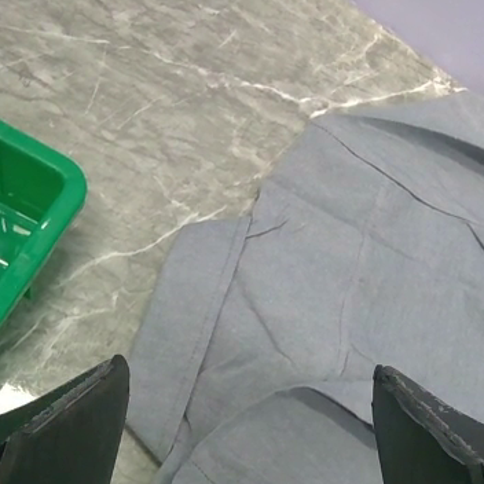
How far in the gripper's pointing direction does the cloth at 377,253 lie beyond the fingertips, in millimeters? About 224 mm
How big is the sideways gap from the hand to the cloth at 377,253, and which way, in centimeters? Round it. Right: 9 cm
